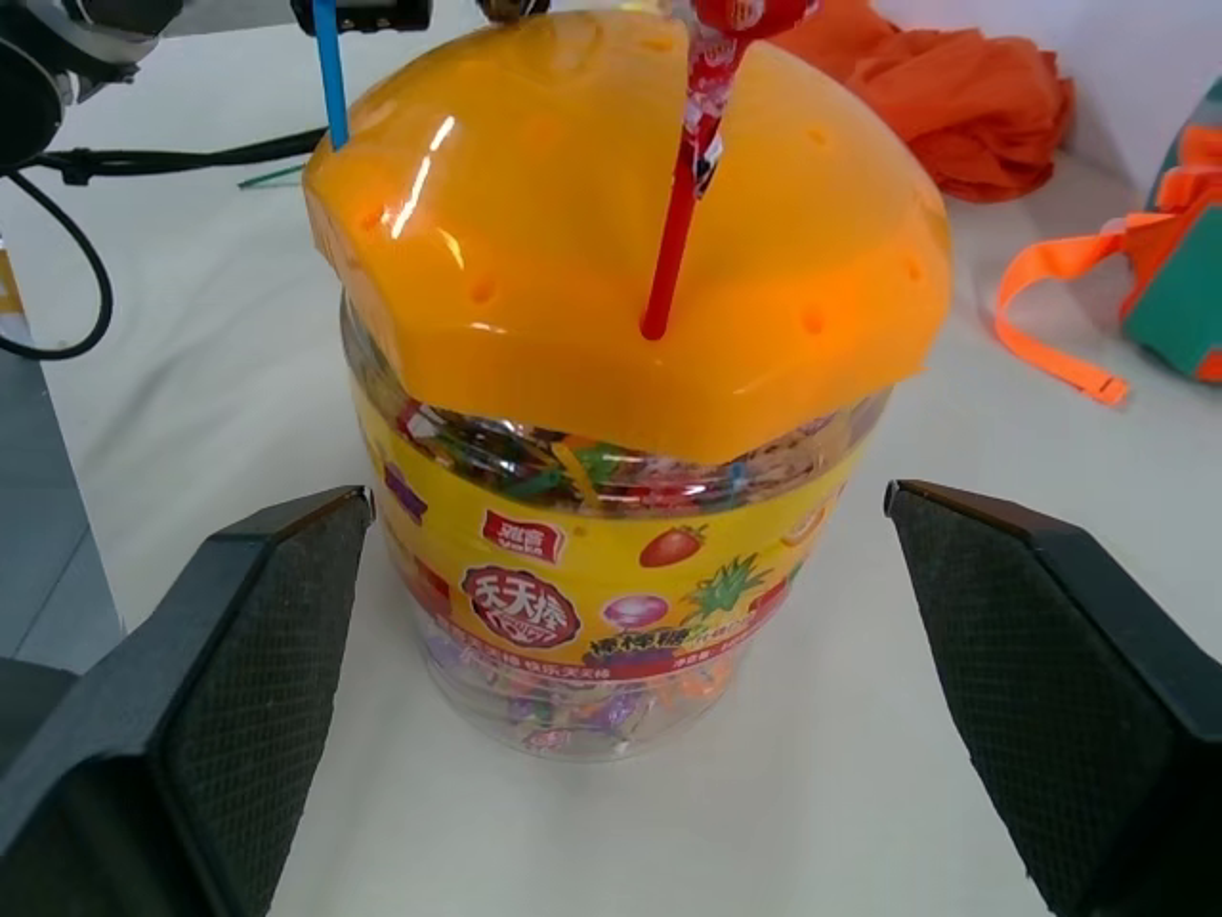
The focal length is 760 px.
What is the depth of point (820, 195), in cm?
14.1
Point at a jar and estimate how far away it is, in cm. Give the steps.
Pixel: (631, 556)
Endpoints: (363, 435), (950, 298)
Size in pixels = sqrt((950 - 363)**2 + (435 - 298)**2) = 603 px
True size ~ 13.8 cm
Depth = focal length * true size / size in pixels = 760 * 13.8 / 603 = 17.4 cm
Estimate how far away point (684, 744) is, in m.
0.284
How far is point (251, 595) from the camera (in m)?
0.068
